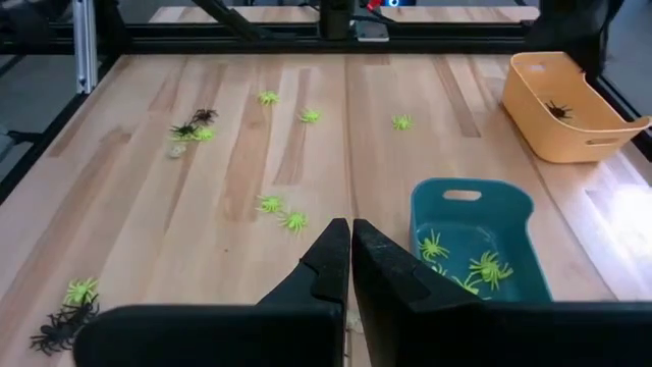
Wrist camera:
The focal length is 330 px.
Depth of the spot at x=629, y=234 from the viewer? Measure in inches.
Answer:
I'd estimate 12.6 inches.
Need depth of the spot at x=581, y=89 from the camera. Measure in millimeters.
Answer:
423 millimeters, roughly.
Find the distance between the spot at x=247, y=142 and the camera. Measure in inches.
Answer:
Depth: 16.0 inches.
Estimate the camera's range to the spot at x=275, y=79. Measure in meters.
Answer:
It's 0.498 meters away.
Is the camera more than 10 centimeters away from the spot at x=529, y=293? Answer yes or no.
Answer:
yes
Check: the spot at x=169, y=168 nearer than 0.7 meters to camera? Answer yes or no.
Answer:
yes
